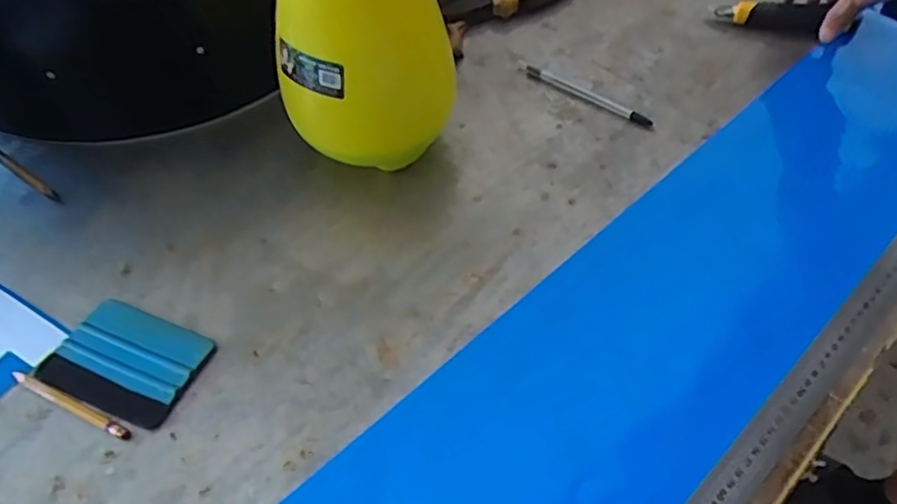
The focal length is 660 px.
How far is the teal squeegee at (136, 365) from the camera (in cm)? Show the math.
Edges: (35, 375), (216, 344)
True size parallel to the image plane: about 12.8 cm
Size in pixels = sqrt((216 - 35)^2 + (375 - 344)^2) = 184 px
Distance from the camera = focal length * true size / size in pixels = 660 * 12.8 / 184 = 45.9 cm
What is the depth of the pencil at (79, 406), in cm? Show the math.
Edges: (13, 374), (131, 437)
True size parallel to the image plane: about 8.8 cm
Size in pixels = sqrt((131 - 13)^2 + (437 - 374)^2) = 134 px
Distance from the camera = focal length * true size / size in pixels = 660 * 8.8 / 134 = 43.3 cm
